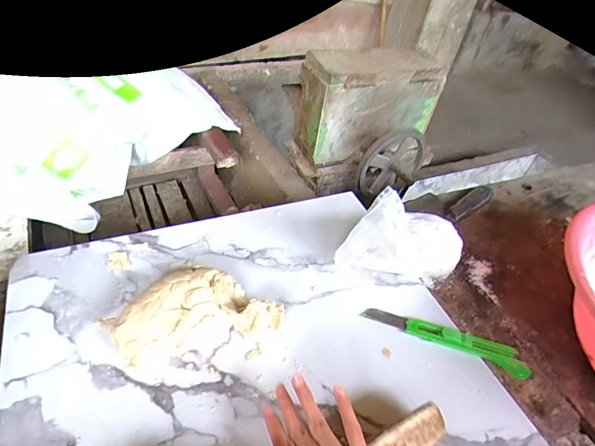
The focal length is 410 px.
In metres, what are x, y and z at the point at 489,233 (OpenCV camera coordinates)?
(0.312, 0.018, 0.657)

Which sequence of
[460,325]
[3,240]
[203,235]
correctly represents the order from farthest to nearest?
[3,240] > [203,235] > [460,325]

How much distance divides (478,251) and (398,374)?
0.899 ft

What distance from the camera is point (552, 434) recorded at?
43.5cm

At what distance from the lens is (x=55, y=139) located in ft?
2.814

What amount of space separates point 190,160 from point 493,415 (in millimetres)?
941

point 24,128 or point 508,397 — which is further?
point 24,128

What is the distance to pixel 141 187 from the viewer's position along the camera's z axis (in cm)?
121.4

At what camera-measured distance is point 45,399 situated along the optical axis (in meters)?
0.395

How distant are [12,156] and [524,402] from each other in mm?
981

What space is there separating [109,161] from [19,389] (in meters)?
0.589

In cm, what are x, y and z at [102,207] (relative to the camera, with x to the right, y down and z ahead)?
(-54.3, -4.3, 112.6)

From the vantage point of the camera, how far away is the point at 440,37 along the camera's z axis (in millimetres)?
1741

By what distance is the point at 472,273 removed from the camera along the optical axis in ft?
1.937

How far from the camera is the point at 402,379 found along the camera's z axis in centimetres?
44.9

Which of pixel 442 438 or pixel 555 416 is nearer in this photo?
pixel 442 438

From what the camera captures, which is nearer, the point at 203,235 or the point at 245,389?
the point at 245,389

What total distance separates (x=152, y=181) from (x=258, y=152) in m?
0.353

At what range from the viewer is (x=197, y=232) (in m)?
0.577

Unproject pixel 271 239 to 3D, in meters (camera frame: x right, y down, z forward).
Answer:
(-0.038, 0.024, 0.583)

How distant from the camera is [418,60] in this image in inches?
39.44

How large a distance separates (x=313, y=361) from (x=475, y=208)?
0.401m

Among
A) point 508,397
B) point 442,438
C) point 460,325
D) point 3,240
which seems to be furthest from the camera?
point 3,240
